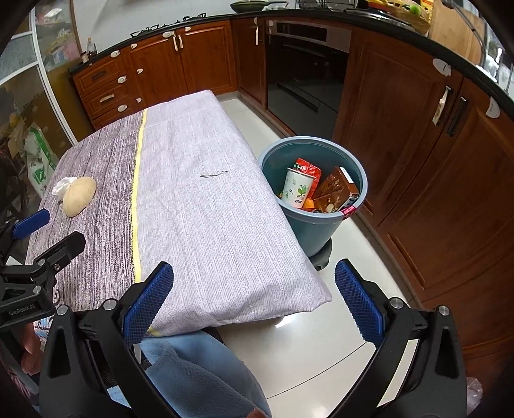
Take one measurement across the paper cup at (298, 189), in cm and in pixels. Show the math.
Actual span ≈ 5.6 cm
Edge pixels: (284, 184), (307, 193)
Span in the image = sqrt((307 - 284)^2 + (193 - 184)^2) = 25 px
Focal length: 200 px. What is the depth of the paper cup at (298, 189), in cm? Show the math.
Depth = focal length * actual span / span in the image = 200 * 5.6 / 25 = 44.8 cm
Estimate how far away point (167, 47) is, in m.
0.928
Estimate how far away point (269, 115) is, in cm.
113.3
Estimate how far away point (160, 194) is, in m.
0.284
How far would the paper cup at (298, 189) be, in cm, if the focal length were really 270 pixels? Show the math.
Depth = focal length * actual span / span in the image = 270 * 5.6 / 25 = 60.5 cm
